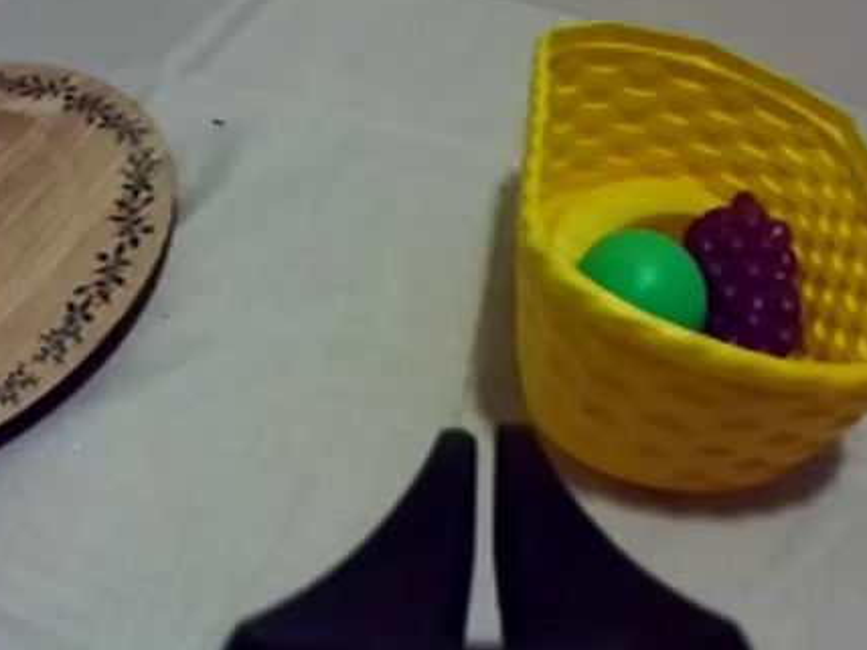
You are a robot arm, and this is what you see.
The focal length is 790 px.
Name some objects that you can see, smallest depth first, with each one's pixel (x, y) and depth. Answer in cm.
1. green ball: [647, 270]; 33.8 cm
2. purple grape bunch: [748, 264]; 36.6 cm

